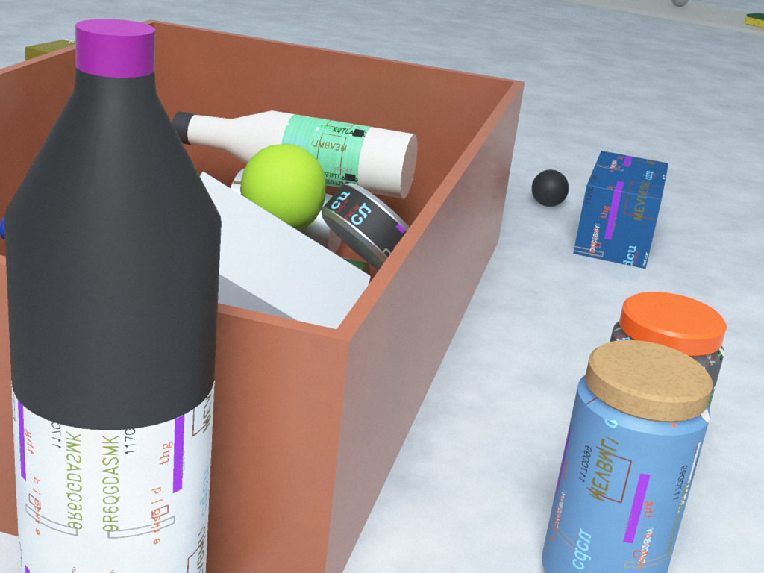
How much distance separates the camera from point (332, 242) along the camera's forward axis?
0.966 m

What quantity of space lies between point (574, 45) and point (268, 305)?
1.566 meters

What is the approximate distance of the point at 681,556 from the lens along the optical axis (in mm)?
649

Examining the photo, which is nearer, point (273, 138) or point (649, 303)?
point (649, 303)

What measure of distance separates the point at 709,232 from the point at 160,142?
0.906 meters

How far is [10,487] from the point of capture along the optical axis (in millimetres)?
587

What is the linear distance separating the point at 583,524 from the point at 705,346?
0.140 metres

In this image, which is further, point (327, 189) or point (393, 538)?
point (327, 189)

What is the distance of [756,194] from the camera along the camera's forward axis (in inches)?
52.99

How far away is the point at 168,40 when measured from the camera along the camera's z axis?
1.099 meters

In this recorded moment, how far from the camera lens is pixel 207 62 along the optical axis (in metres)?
1.097

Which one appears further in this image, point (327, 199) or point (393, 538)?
point (327, 199)

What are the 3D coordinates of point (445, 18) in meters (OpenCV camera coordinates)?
(0.137, -0.577, 2.260)

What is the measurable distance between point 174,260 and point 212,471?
170 mm

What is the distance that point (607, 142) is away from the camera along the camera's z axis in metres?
1.493

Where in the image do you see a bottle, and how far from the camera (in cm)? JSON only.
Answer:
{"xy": [113, 326], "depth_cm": 41.3}

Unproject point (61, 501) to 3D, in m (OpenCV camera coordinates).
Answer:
(-0.137, 0.092, 0.449)

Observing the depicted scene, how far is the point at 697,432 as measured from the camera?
21.59 inches
